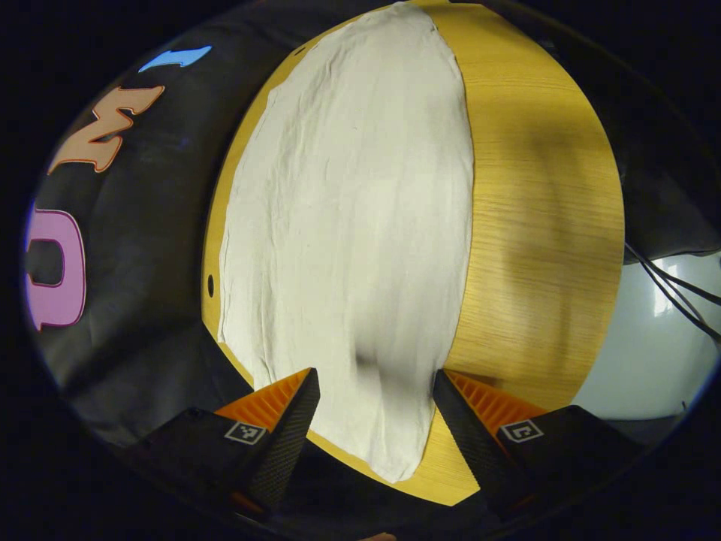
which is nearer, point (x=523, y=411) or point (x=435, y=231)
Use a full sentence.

Point (x=523, y=411) and point (x=435, y=231) differ in depth, and the closer of them is point (x=523, y=411).

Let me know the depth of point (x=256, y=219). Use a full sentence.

The camera depth at point (x=256, y=219) is 11.9 inches.

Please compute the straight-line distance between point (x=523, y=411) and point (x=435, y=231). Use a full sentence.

The straight-line distance between point (x=523, y=411) and point (x=435, y=231) is 5.0 inches.

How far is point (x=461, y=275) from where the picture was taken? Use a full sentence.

From the viewpoint of this photo, point (x=461, y=275) is 5.3 inches away.

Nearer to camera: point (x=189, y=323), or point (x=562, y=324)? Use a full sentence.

Looking at point (x=189, y=323) and point (x=562, y=324), what sits nearer the lens is point (x=562, y=324).

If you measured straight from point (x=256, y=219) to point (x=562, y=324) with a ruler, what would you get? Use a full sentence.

Point (x=256, y=219) and point (x=562, y=324) sit about 13.7 inches from each other.

